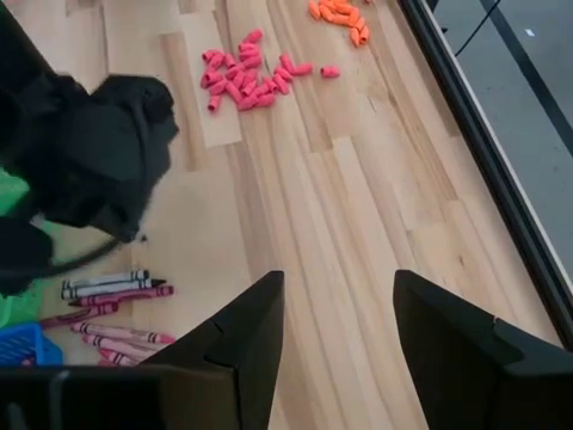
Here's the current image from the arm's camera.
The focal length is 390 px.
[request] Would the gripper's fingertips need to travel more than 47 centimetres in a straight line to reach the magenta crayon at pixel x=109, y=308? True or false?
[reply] False
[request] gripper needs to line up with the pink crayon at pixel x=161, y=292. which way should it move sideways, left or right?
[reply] Left
